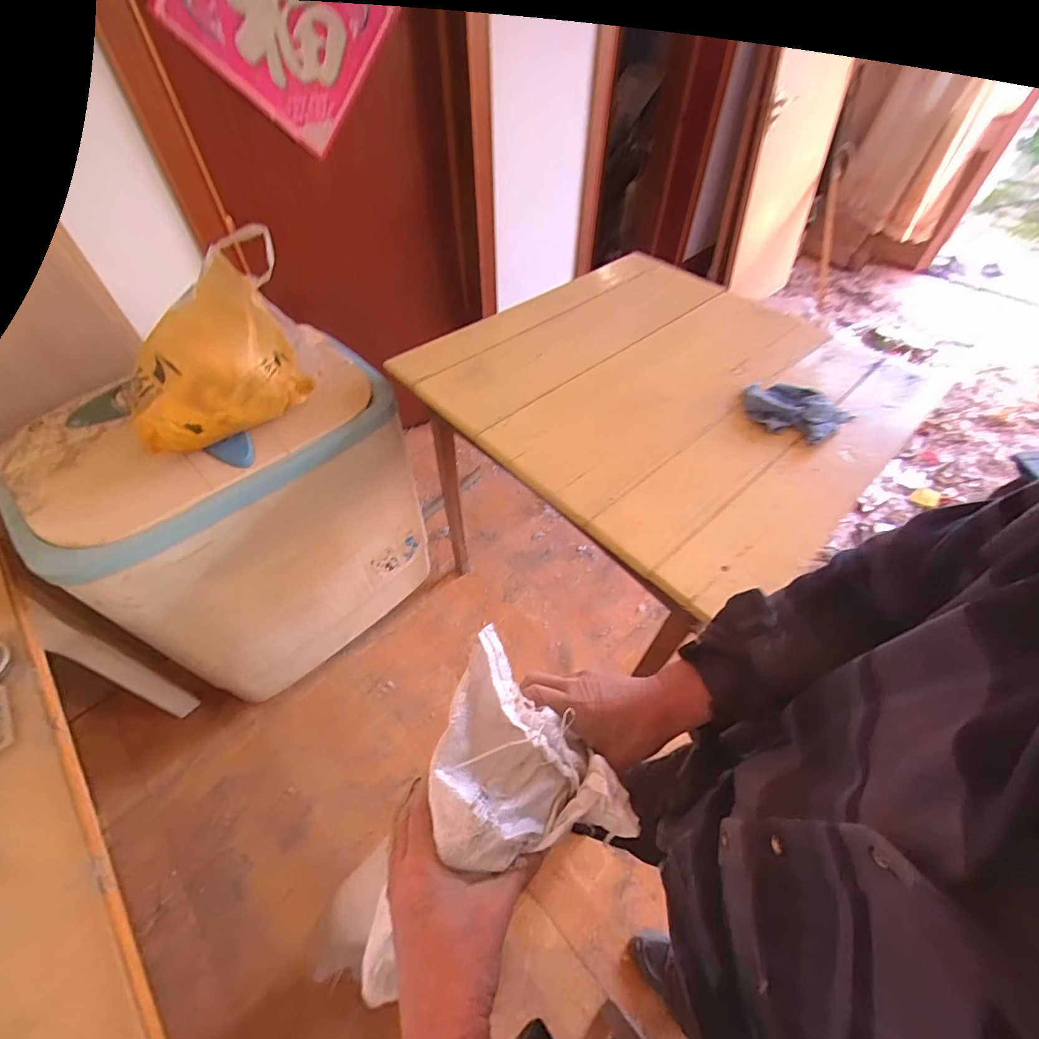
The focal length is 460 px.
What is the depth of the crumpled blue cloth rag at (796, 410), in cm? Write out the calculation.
Opposite edges: (741, 394), (842, 426)
Real size ≈ 21.6 cm
Apparent size = √((842 − 741)² + (426 − 394)²) = 106 px
Distance = focal length × real size / apparent size = 460 × 21.6 / 106 = 93.7 cm
